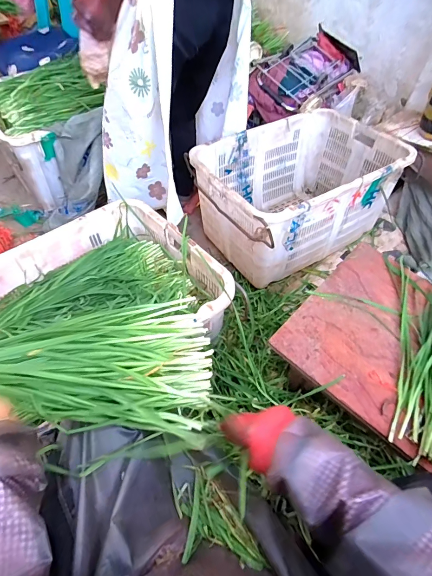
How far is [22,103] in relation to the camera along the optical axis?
3.875 feet

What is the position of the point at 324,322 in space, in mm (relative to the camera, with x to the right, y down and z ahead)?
(222, 70, 692)

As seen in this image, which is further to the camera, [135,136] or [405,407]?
[135,136]

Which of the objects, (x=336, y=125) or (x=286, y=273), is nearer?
(x=286, y=273)

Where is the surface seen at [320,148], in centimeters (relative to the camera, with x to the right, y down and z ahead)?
(47.9, -63.6, 154.3)

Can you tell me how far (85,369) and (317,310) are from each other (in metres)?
0.478

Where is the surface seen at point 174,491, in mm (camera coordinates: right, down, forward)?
(-55, 275, 455)

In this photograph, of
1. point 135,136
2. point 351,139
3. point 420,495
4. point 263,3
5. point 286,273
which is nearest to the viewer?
point 420,495

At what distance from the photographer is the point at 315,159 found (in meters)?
1.582

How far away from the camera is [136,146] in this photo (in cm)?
104.6

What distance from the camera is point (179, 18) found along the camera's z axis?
83.8 cm

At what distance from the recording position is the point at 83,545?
1.210ft

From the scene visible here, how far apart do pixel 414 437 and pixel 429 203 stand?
1.219 meters

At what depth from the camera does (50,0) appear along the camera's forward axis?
1.743m

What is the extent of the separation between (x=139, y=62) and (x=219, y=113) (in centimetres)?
54.2

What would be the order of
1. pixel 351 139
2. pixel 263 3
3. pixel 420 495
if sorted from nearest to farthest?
pixel 420 495, pixel 351 139, pixel 263 3

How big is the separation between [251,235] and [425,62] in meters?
1.315

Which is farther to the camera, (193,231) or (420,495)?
(193,231)

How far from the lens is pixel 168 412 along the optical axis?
1.504 feet

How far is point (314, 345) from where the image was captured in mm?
658

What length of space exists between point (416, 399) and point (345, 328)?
17.0 cm

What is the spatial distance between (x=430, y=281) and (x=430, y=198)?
86.1cm

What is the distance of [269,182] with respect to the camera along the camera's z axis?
60.54 inches
